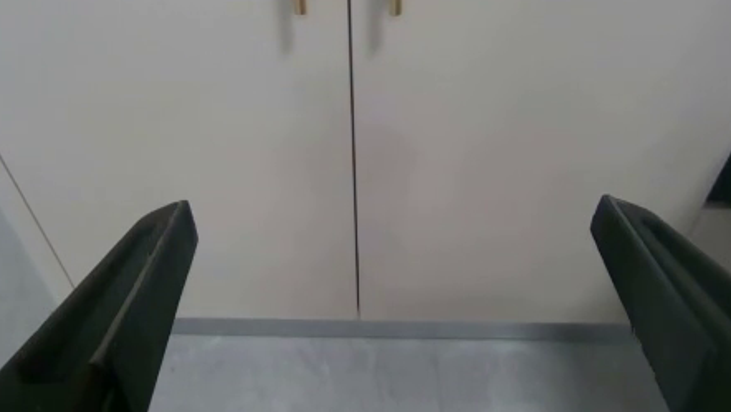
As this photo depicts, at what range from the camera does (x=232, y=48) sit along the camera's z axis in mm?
502

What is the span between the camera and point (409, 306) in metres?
0.734

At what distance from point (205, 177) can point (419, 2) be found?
11.35 inches

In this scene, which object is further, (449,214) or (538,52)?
(449,214)

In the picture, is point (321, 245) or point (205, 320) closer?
point (321, 245)

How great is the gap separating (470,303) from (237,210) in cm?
33.3

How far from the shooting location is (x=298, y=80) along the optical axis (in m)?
0.522

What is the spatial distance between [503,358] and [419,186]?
368 millimetres

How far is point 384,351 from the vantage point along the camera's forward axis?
0.828 m

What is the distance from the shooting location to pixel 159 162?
1.906 feet

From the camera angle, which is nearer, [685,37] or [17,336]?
[685,37]

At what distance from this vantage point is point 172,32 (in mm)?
492

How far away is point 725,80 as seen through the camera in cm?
52.3

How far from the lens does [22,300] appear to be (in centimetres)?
65.5

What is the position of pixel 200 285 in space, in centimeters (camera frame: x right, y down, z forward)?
(-21.8, 10.5, 70.3)

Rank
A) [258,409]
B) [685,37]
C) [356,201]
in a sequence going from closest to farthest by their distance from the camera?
[685,37], [356,201], [258,409]

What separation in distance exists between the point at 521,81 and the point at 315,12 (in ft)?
0.669

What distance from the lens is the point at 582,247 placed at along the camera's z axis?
0.663m

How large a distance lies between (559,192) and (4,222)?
2.105ft

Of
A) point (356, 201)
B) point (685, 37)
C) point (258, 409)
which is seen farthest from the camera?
point (258, 409)

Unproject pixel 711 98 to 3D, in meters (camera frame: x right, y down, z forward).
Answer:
(0.336, -0.104, 0.536)

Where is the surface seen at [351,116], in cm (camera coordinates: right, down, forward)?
(-1.5, -8.9, 54.7)

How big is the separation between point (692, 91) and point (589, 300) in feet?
1.001
